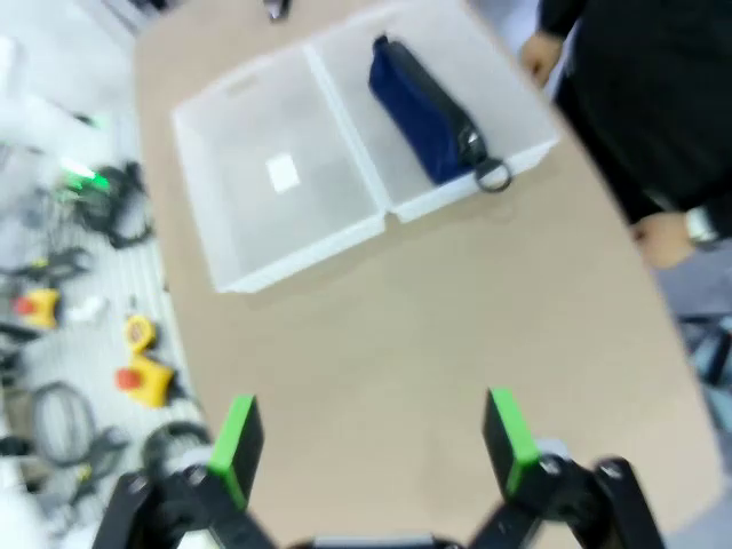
Which is closest to the camera between the surface at (154, 57) and the surface at (415, 325)? Answer in a sentence. Pretty sure it's the surface at (415, 325).
Estimate the true distance between the surface at (166, 64) and the surface at (415, 325). (in centimeters) Tell me briefly. 66 cm
Estimate how far from the lens the surface at (650, 386) is. (in centimeters) Tell me briefly. 40 cm from the camera.
